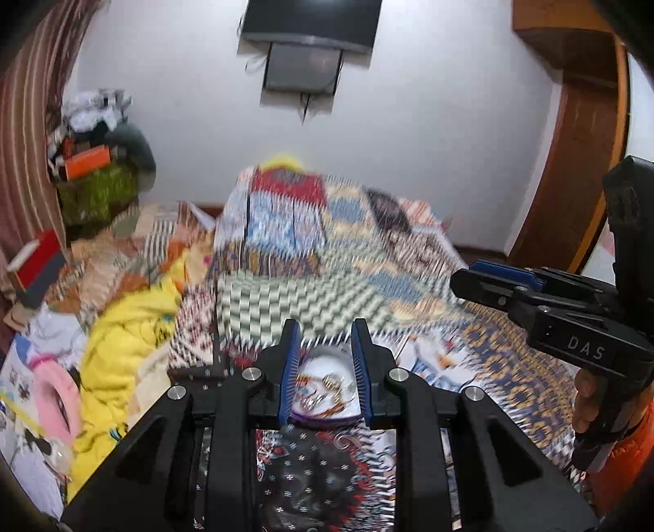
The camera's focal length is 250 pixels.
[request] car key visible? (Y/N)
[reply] N.
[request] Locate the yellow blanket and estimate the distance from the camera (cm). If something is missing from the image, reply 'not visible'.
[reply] (122, 327), 31.1 cm
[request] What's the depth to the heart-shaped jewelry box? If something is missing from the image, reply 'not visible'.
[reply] Around 25.7 cm.
